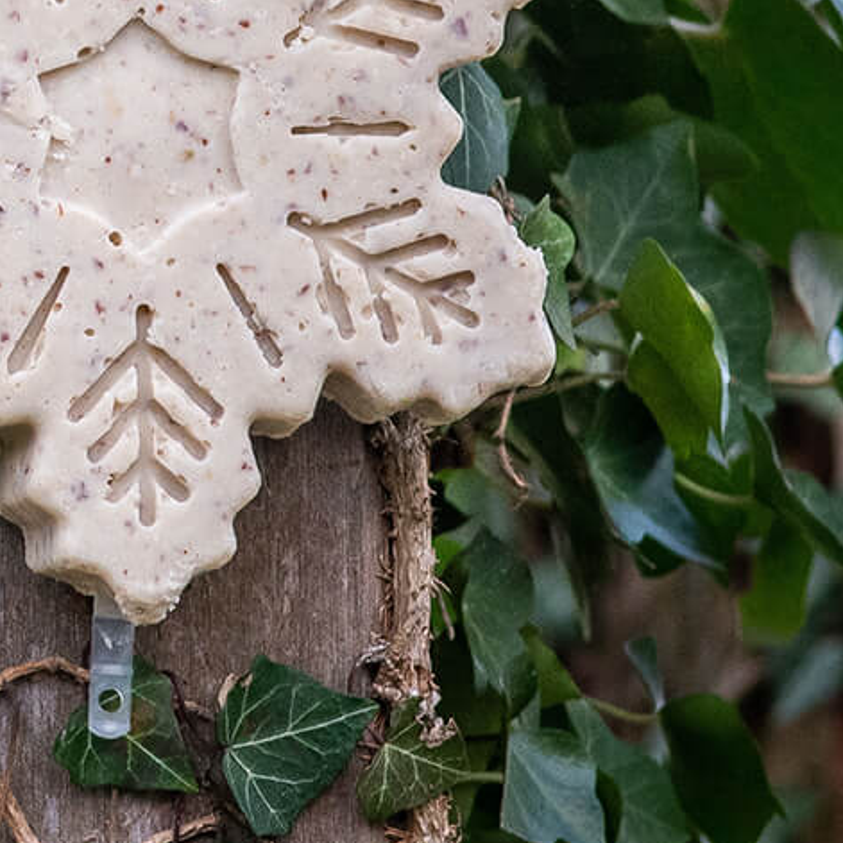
From the camera's viewpoint, the farther of the spot at pixel (788,178) and the spot at pixel (376,369) is the spot at pixel (788,178).
A string stretched from the plastic clip at bottom @ (110,670) to the snowflake-shaped bird feeder @ (117,138) would measure five inches.
In camera coordinates, the plastic clip at bottom has a depth of twenty-seven inches.
A string stretched from the spot at pixel (376,369) to the spot at pixel (788,178) would measure nine inches.
Seen from the camera, the spot at pixel (308,18) lies at a depth of twenty-seven inches.
